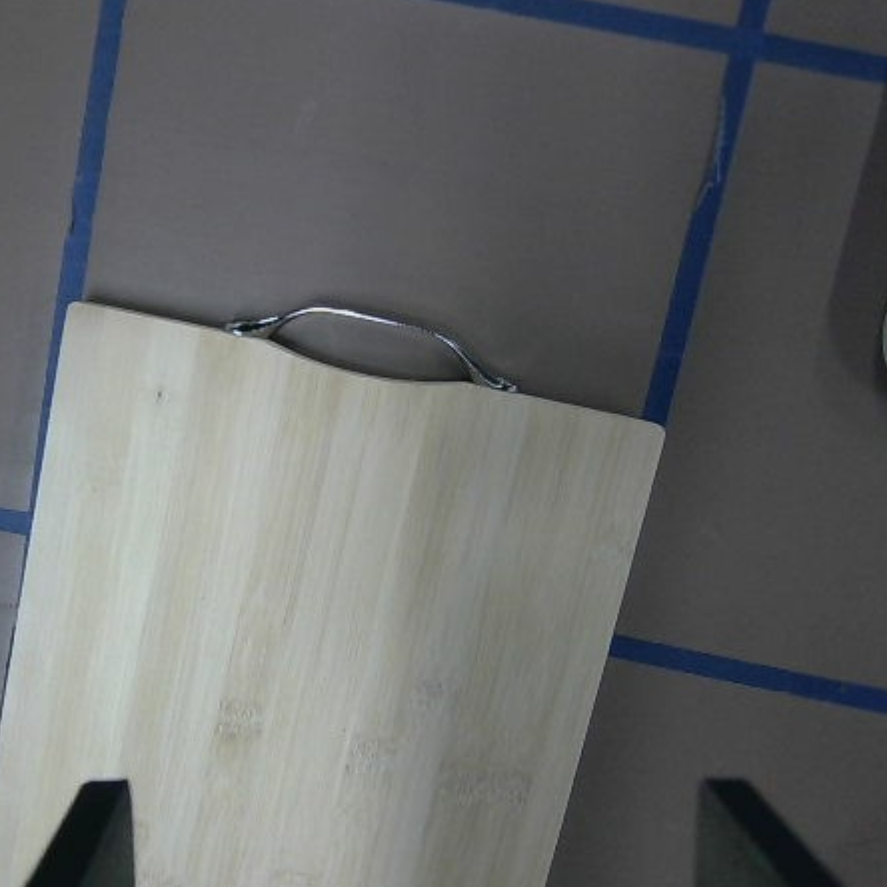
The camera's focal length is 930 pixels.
the wooden cutting board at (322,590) forward separation from fingertips along the tool axis (centimeters): 21.7
TCP lateral offset to the wooden cutting board (centimeters; positive means left): 1.9
